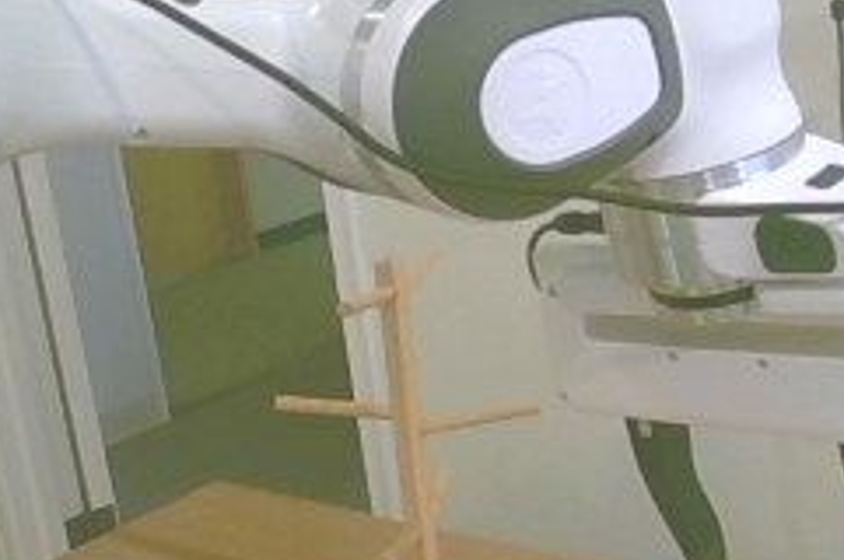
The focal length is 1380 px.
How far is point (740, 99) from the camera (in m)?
0.519
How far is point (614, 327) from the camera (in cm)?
61.8
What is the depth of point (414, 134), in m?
0.472
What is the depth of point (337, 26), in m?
0.530
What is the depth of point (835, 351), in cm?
54.0
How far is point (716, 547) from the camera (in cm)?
65.4
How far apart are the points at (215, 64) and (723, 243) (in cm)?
21.0
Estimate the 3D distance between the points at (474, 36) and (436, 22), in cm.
1.5
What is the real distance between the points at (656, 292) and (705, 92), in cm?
9.7
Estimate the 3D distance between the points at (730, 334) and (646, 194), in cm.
7.9
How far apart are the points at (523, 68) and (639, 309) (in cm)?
17.0
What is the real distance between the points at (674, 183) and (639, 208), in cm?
1.9
